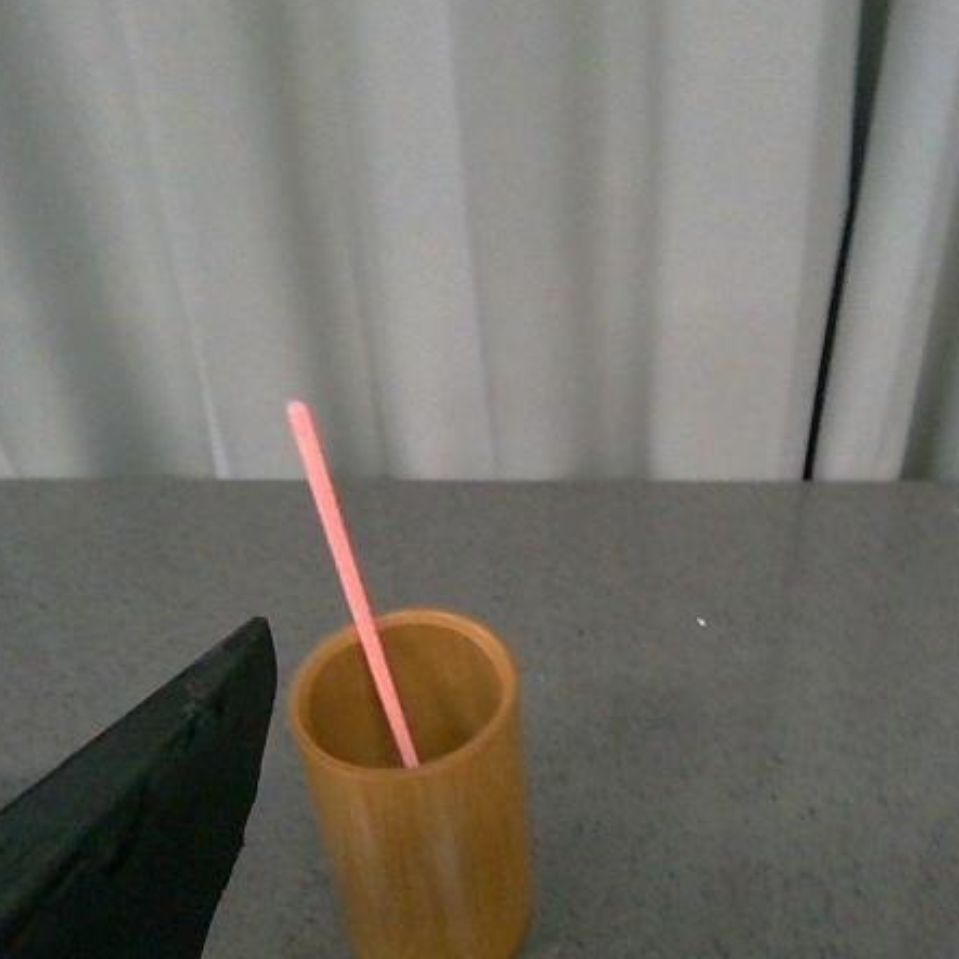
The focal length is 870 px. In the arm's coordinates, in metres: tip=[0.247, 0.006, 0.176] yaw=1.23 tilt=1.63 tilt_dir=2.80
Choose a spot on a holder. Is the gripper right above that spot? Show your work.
Holder: pixel (416, 808)
Where the gripper would land: below the image
Error right in the image ≈ -0.051 m
Error up in the image ≈ 0.105 m
Image right, in the arm's axes = (cos(yaw), sin(yaw)) = (cos(1.23), sin(1.23)) = (0.334, 0.942)
Image up, in the arm's axes = (-sin(yaw), cos(yaw)) = (-0.942, 0.334)
Move = error right × image right + error up × image up = -0.051 × (0.334, 0.942) + 0.105 × (-0.942, 0.334) = (-0.116, -0.013) m
Target = tip + move = (0.247, 0.006) + (-0.116, -0.013) = (0.131, -0.007) m
Length of the move = √((-0.116)² + (-0.013)²) = 0.117 m
Lined up (within 0.02 m)? 0.117 ≥ 0.02, so no
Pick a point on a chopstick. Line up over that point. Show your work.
Chopstick: pixel (349, 581)
Where the gripper would land: below the image
Error right in the image ≈ -0.081 m
Error up in the image ≈ 0.174 m
Image right, in the arm's axes = (cos(yaw), sin(yaw)) = (cos(1.23), sin(1.23)) = (0.334, 0.942)
Image up, in the arm's axes = (-sin(yaw), cos(yaw)) = (-0.942, 0.334)
Move = error right × image right + error up × image up = -0.081 × (0.334, 0.942) + 0.174 × (-0.942, 0.334) = (-0.191, -0.018) m
Target = tip + move = (0.247, 0.006) + (-0.191, -0.018) = (0.056, -0.012) m
Length of the move = √((-0.191)² + (-0.018)²) = 0.192 m
Lined up before the move (within 0.02 m)? 0.192 ≥ 0.02, so no
